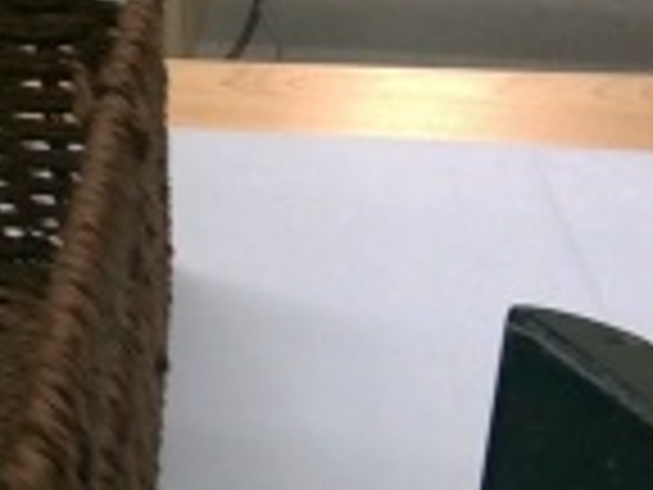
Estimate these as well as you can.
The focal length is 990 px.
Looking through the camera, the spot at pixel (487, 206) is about 38 centimetres away.
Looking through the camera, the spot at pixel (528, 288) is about 34 centimetres away.
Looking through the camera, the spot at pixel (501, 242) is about 36 centimetres away.
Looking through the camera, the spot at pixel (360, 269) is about 35 centimetres away.
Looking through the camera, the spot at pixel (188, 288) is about 33 centimetres away.
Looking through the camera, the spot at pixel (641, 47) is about 183 centimetres away.
